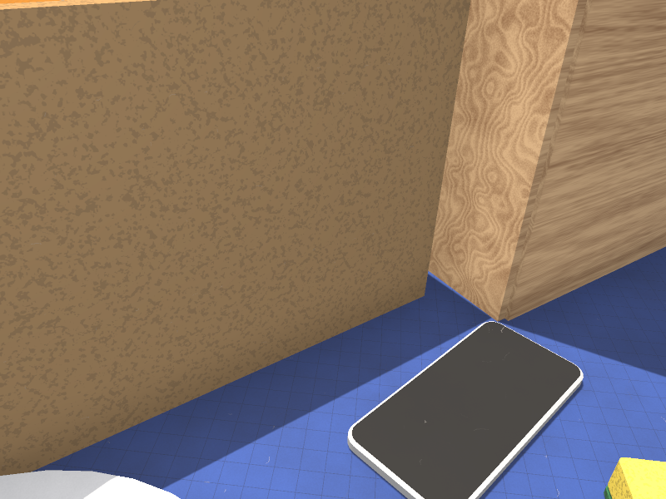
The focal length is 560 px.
depth to the surface at (384, 311) (cm)	41
depth of the surface at (468, 282) (cm)	43
the phone at (464, 415) observed depth (cm)	32
spatial distance the surface at (77, 427) to the phone at (464, 415) (cm)	21
the surface at (384, 311) ↔ the surface at (544, 377) distance (cm)	12
camera-nearest of the surface at (77, 427) and the surface at (565, 173)	surface at (77, 427)
